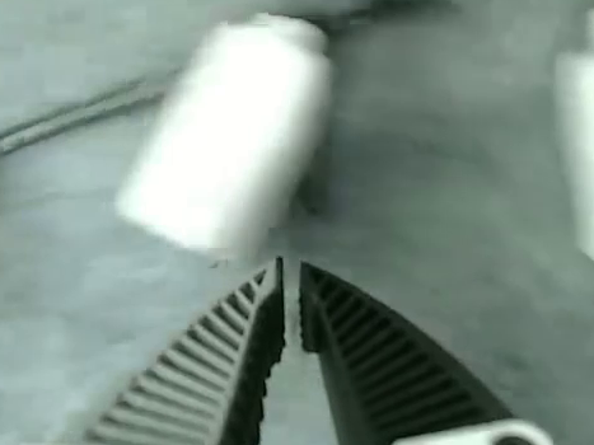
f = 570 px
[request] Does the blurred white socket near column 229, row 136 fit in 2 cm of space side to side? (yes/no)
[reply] no
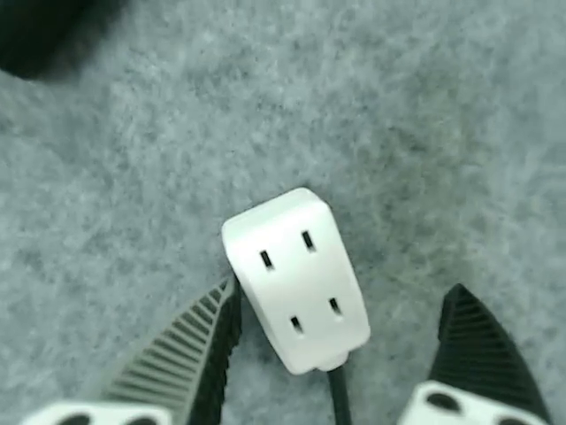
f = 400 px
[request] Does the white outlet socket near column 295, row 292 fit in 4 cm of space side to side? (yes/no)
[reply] yes
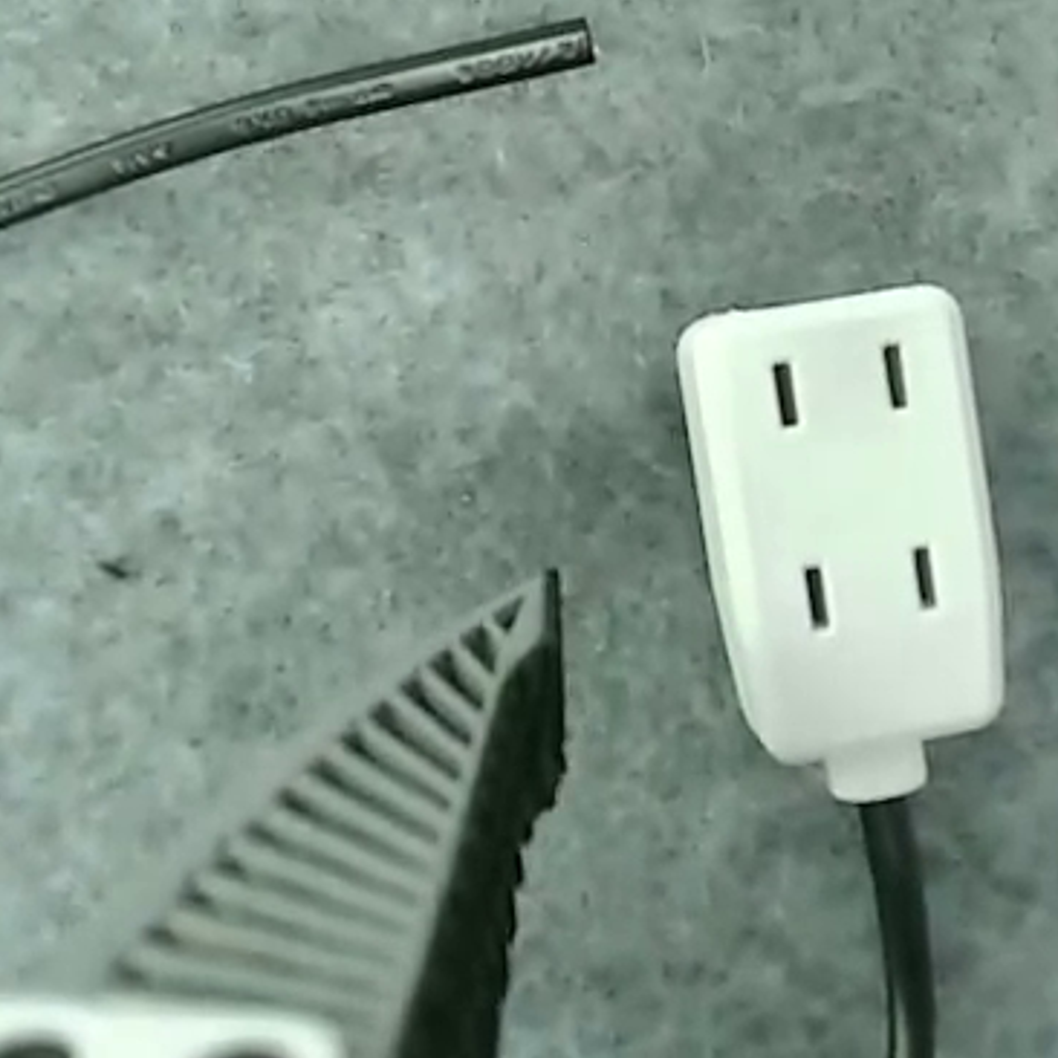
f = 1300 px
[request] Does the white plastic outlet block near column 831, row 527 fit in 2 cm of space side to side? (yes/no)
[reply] no
